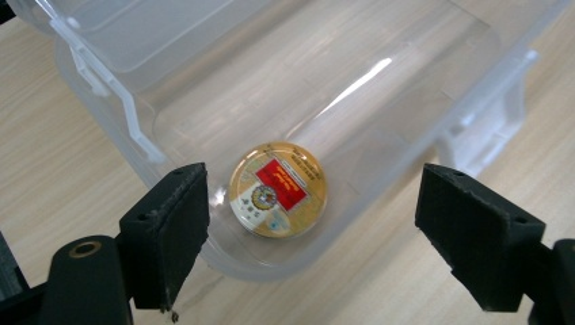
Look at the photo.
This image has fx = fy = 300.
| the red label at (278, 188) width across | 0.6 inches |
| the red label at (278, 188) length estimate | 1.3 inches |
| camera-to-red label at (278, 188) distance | 8.2 inches |
